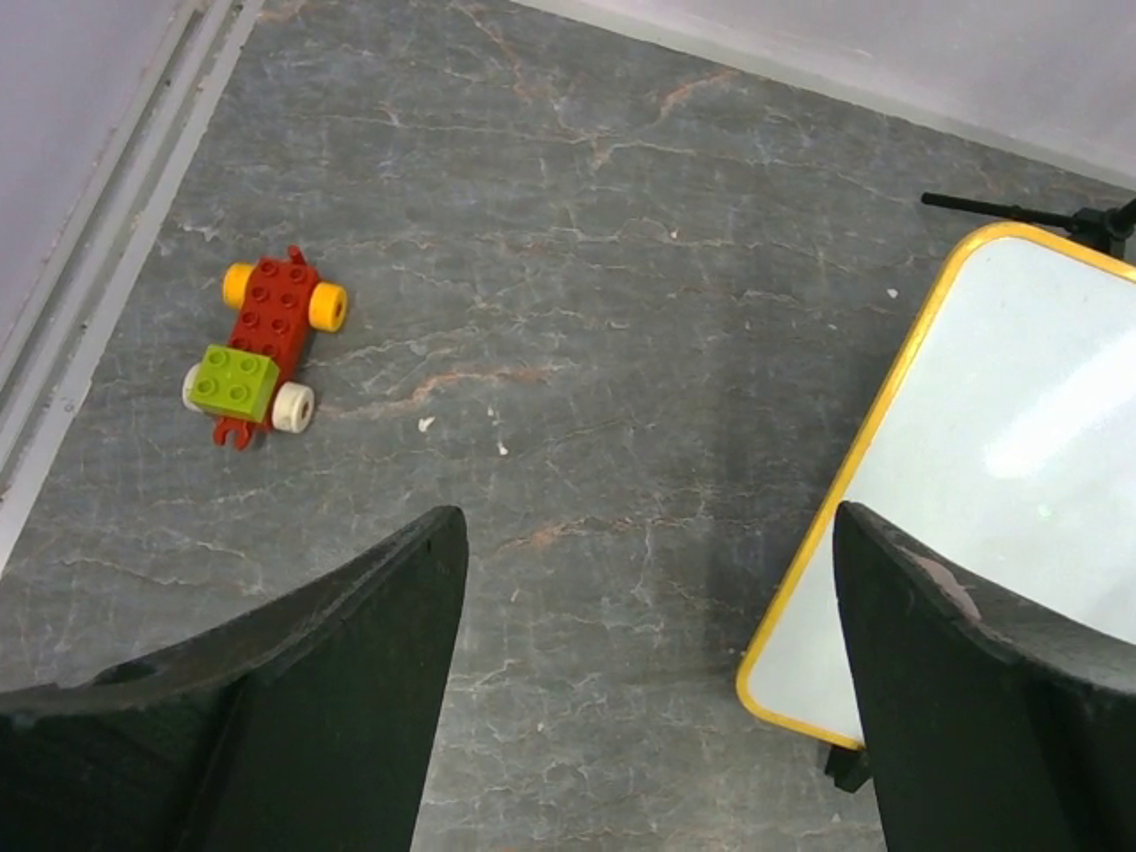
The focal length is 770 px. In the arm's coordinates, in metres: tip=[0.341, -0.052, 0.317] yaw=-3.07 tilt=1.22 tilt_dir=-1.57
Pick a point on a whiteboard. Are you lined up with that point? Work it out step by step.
Whiteboard: at (1122, 444)
Going straight down, the gripper lands at: (553, 634)
Error right in the picture ≈ 0.240 m
Error up in the picture ≈ 0.072 m
Picture right, in the arm's axes = (cos(yaw), sin(yaw)) = (cos(-3.07), sin(-3.07)) = (-0.997, -0.072)
Picture up, in the arm's axes = (-sin(yaw), cos(yaw)) = (0.072, -0.997)
Move = error right × picture right + error up × picture up = 0.240 × (-0.997, -0.072) + 0.072 × (0.072, -0.997) = (-0.234, -0.089) m
New position = tip + move = (0.341, -0.052) + (-0.234, -0.089) = (0.107, -0.141) m
Length of the move = √((-0.234)² + (-0.089)²) = 0.250 m
Lined up (within 0.02 m)? 0.250 ≥ 0.02, so no
